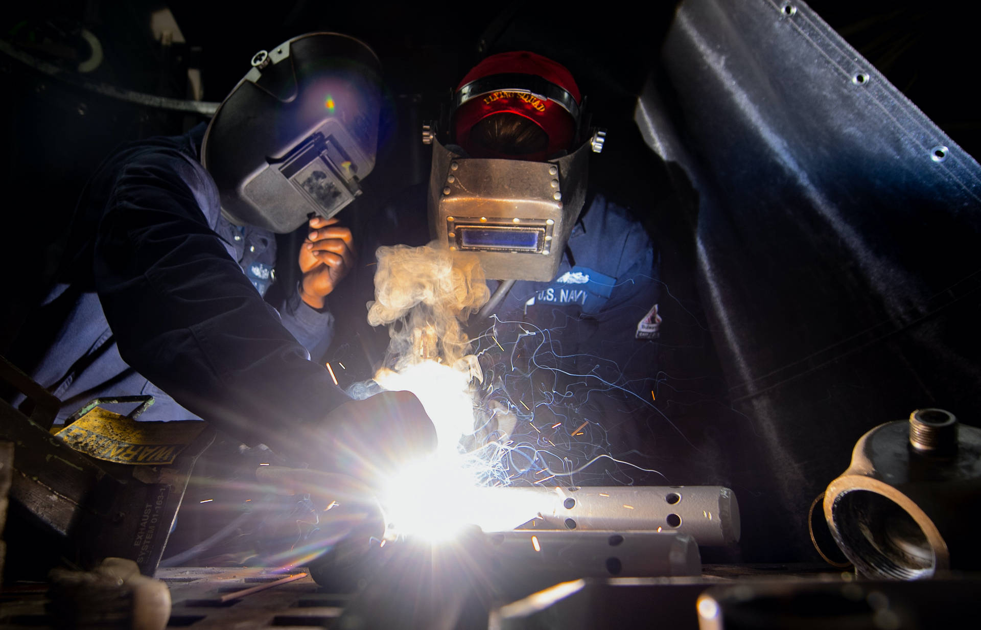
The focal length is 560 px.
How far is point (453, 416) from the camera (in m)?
0.765
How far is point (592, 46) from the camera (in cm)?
101.6
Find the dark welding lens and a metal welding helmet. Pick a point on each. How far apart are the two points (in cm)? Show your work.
Dark welding lens: pixel (500, 237), depth ≈ 73.9 cm
Metal welding helmet: pixel (511, 165), depth ≈ 71.3 cm
Offset across the image ≈ 9.0 cm
Depth offset = 73.9 - 71.3 = 2.6 cm
Distance = √(offset across the image² + depth offset²) = √(9.0² + 2.6²) = 9.4 cm
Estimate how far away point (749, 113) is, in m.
0.769
